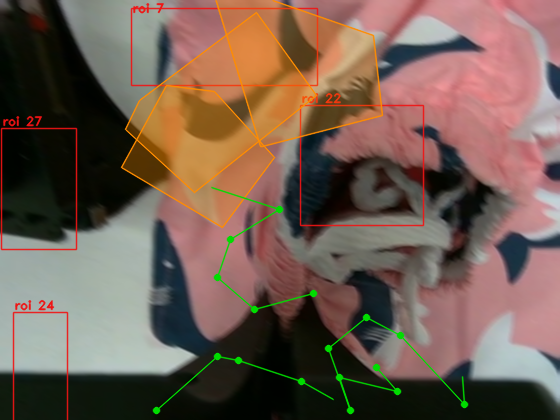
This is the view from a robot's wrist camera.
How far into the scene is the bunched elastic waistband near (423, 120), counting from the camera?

Looks like 9.4 cm.

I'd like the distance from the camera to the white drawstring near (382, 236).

Somewhere near 10.7 cm.

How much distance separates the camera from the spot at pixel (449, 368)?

Depth: 23.6 cm.

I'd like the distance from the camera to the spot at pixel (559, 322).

Depth: 22.7 cm.

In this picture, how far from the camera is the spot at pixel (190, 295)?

That's 28.2 cm.

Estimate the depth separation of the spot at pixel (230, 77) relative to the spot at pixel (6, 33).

7.6 cm behind.

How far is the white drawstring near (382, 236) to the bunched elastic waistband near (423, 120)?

Looks like 2.9 cm.

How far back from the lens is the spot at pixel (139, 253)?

Close to 29.3 cm.

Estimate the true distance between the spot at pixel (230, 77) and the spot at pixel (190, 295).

Roughly 13.3 cm.

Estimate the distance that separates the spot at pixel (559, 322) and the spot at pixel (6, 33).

I'd say 27.5 cm.

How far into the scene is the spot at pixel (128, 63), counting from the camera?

Maybe 26.2 cm.

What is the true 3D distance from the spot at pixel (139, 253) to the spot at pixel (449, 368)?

About 20.0 cm, straight-line.

